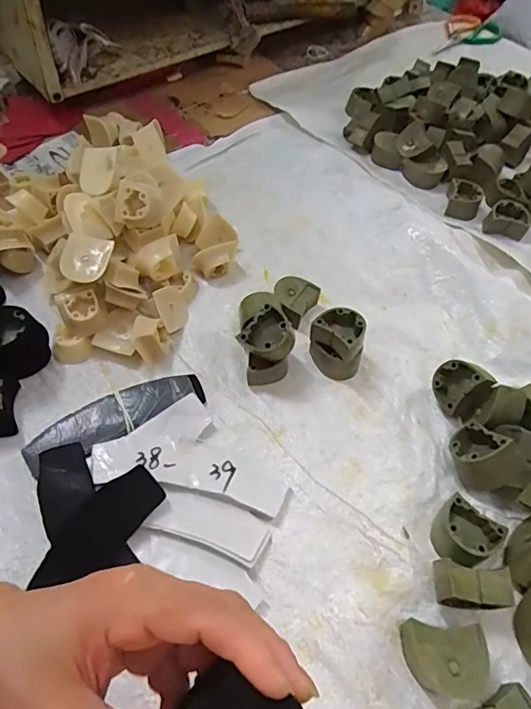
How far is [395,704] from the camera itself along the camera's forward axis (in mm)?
330

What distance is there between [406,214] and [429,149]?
0.399ft

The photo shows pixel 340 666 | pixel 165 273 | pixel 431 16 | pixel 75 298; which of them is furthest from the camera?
pixel 431 16

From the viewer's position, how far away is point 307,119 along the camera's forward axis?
73.1 cm

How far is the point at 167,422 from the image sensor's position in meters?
0.416

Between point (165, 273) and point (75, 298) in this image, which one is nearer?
point (75, 298)

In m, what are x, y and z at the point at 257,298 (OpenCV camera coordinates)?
(-0.008, -0.054, 0.476)

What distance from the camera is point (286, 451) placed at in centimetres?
42.8

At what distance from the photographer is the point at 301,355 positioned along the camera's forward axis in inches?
19.14

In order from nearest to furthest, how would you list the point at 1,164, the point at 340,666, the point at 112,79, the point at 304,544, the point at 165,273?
1. the point at 340,666
2. the point at 304,544
3. the point at 165,273
4. the point at 1,164
5. the point at 112,79

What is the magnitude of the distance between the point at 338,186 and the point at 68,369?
0.408 metres

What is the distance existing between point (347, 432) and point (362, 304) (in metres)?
0.160

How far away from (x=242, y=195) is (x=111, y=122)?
0.614 feet

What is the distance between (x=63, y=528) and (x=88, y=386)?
0.136 metres

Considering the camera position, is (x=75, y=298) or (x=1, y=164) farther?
(x=1, y=164)

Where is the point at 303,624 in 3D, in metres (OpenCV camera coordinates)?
(0.027, 0.191, 0.353)

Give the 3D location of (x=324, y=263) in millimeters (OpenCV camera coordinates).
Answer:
(67, -104, 564)

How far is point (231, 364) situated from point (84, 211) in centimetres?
20.5

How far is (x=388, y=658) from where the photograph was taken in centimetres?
34.4

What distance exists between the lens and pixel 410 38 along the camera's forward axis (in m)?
0.873

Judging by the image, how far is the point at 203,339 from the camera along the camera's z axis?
48.9 centimetres

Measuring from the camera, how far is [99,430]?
1.349 feet

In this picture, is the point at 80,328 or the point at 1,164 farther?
the point at 1,164
